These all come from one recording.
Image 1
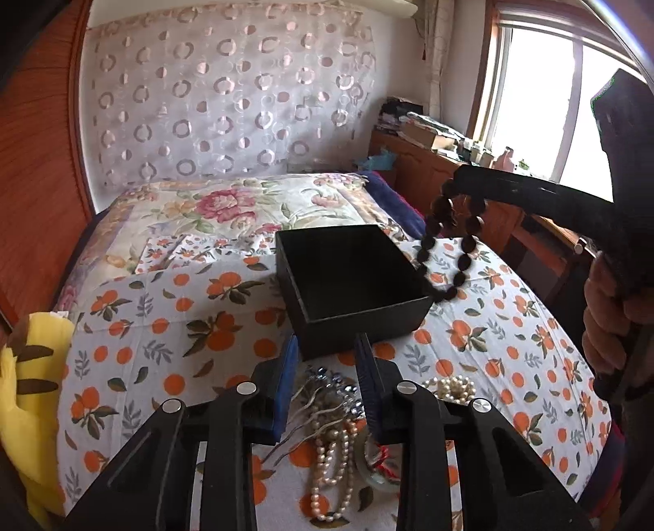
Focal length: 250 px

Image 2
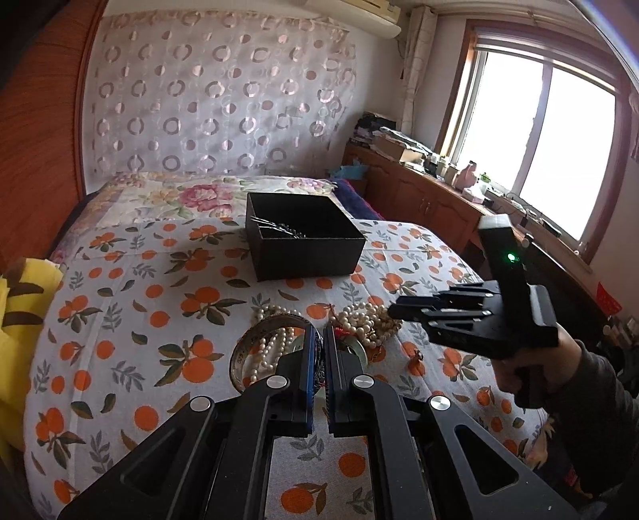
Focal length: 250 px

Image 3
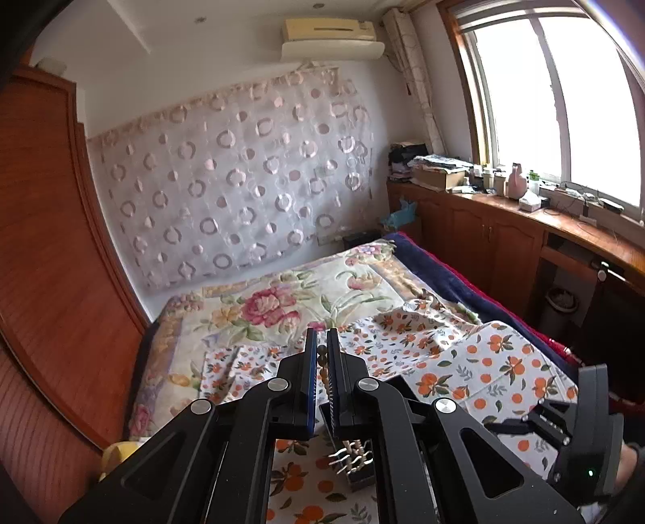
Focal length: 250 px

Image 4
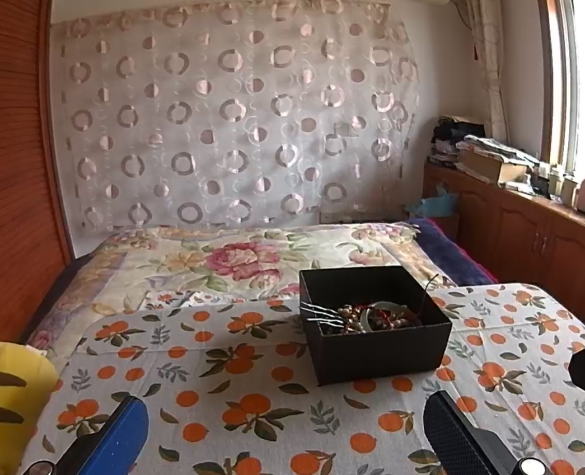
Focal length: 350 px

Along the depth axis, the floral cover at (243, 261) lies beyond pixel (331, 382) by 36 inches.
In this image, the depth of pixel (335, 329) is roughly 12 inches.
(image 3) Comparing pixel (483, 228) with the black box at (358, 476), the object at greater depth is pixel (483, 228).
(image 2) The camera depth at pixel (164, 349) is 7 inches.
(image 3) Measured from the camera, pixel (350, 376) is 4 inches away.
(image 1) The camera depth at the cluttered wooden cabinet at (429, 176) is 61 inches.
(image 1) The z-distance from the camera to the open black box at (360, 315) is 8 inches.
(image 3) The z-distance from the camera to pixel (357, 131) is 73 inches.
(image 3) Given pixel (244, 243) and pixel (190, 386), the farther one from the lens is pixel (244, 243).
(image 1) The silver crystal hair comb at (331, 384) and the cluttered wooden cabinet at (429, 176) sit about 67 inches from each other.
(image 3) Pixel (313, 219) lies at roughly 82 inches from the camera.
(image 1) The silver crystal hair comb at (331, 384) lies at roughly 8 inches from the camera.
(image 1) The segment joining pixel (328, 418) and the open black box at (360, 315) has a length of 3 inches.
